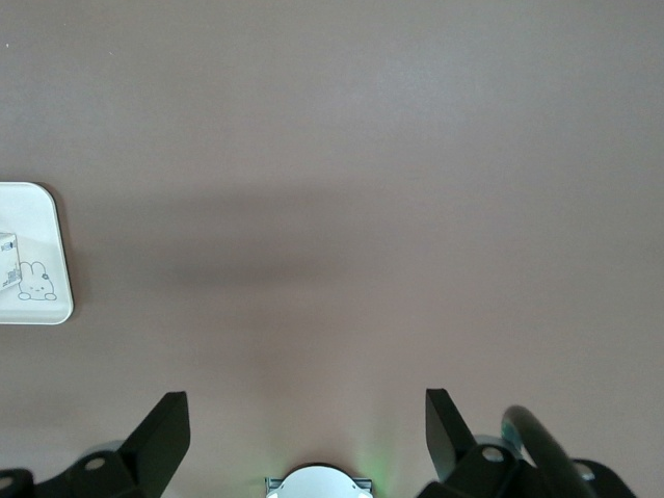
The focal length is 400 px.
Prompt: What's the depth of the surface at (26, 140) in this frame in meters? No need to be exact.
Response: 0.55

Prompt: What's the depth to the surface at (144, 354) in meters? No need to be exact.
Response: 0.64

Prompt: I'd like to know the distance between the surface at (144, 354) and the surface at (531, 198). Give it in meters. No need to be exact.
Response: 0.63

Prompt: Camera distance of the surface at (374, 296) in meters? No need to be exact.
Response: 0.60

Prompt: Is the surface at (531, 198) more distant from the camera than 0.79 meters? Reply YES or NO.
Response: NO

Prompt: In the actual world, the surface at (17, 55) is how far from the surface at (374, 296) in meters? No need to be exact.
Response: 0.58

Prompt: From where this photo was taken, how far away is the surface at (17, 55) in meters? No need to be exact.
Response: 0.52

